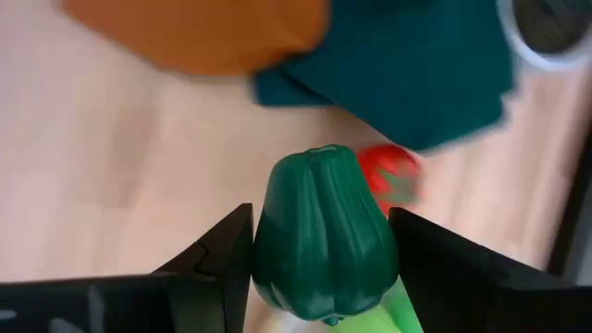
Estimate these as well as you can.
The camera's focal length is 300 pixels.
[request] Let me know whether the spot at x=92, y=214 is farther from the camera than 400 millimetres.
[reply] no
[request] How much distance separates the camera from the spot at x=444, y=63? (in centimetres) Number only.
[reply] 17.5
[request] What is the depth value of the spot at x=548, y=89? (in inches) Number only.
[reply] 11.6
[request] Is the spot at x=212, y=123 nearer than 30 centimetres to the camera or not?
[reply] yes
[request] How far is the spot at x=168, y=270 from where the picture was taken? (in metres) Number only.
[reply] 0.062
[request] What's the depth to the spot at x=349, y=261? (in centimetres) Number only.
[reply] 8.5
